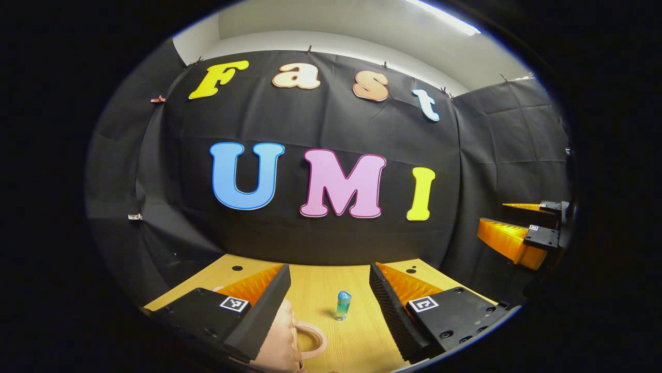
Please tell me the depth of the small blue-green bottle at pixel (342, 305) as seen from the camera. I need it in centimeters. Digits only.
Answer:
36.5
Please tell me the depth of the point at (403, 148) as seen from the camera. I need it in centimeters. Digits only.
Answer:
75.3
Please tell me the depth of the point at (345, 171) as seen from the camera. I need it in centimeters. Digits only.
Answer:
69.9
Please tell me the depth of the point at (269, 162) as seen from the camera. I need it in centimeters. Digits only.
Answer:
62.6
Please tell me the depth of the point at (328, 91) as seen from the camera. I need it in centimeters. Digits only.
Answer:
65.5
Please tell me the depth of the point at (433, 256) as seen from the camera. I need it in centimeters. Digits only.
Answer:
85.5
